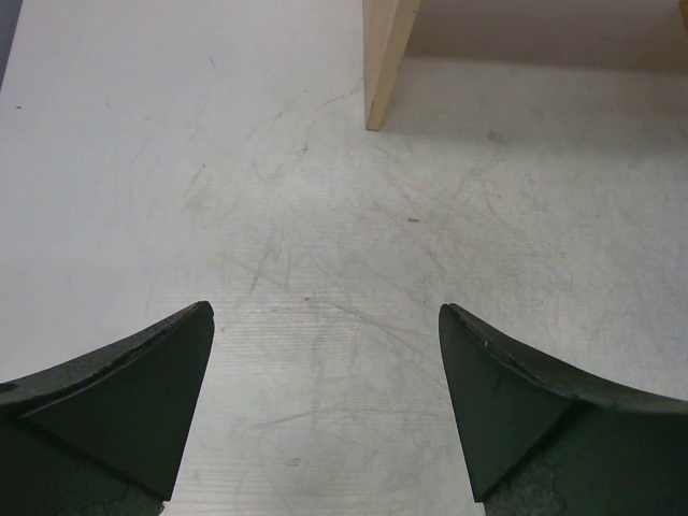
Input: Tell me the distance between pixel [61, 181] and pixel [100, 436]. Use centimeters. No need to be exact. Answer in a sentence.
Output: The Euclidean distance from pixel [61, 181] to pixel [100, 436] measures 38 centimeters.
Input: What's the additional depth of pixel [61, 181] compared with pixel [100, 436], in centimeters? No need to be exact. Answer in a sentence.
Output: Seen from the camera, pixel [61, 181] lies further off than pixel [100, 436] by about 30 centimeters.
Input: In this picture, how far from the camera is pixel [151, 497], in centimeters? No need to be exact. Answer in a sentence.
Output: Seen from the camera, pixel [151, 497] lies at a depth of 10 centimeters.
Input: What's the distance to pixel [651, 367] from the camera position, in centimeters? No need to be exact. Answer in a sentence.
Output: The depth of pixel [651, 367] is 38 centimeters.
